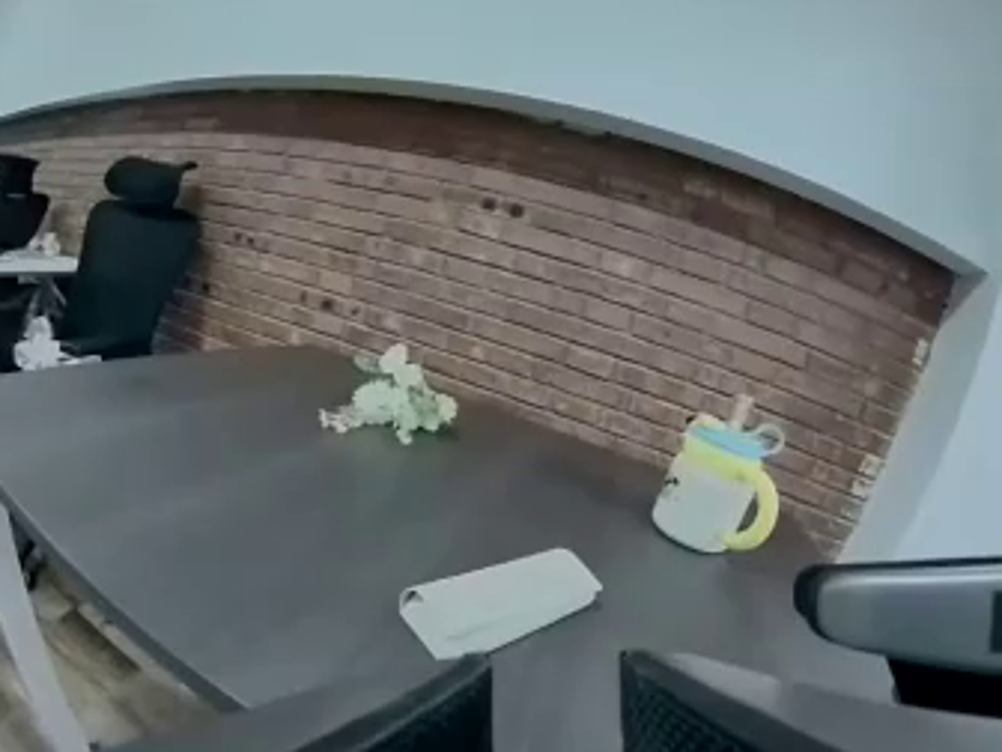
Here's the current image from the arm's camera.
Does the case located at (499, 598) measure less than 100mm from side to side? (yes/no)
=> yes
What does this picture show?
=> It shows a gripper's view of a dark tabletop with a few pale items on it, next to a brick-patterned wall in a room with black chairs.
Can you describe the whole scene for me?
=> A dark table stands by a brick-patterned wall, with a white and yellow lidded mug, some pale flowers and a flat whitish object on it. Black chairs and part of another table are visible on the left, and dark gripper fingers reach in from the bottom edge.
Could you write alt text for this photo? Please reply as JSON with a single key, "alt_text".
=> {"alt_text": "A dark table against a brick-patterned wall, holding a flat pale object, a bunch of white flowers and a white mug with a yellow handle and blue lid."}
